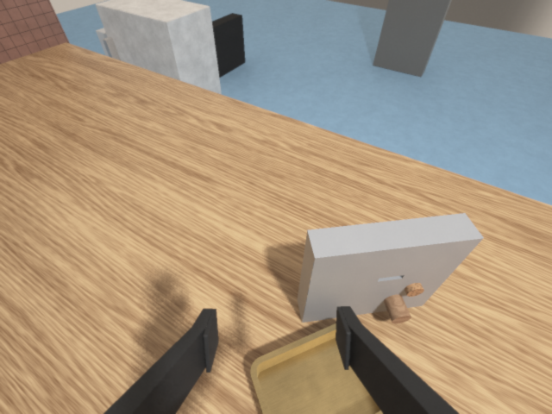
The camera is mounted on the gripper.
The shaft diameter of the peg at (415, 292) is 0.9 inches.
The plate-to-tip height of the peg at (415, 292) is 0.3 inches.
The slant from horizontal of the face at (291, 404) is 0°.
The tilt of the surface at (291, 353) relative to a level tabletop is 88°.
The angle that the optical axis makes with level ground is 48°.
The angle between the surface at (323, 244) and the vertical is 90°.
